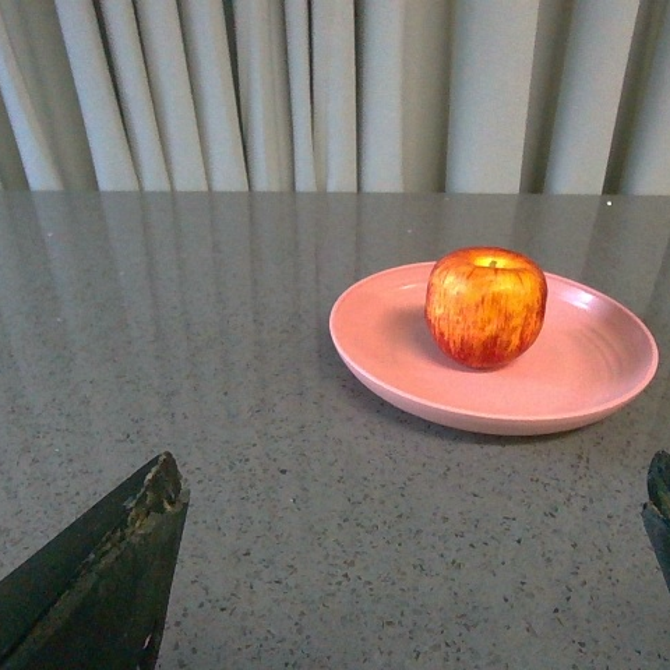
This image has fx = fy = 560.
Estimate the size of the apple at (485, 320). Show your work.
Real size ~ 7.2 cm
Edge pixels: (485, 247), (485, 367)
Size in pixels = 367 - 247 = 120 px
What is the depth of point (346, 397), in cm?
32.4
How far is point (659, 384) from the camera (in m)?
0.341
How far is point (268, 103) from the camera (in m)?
0.649
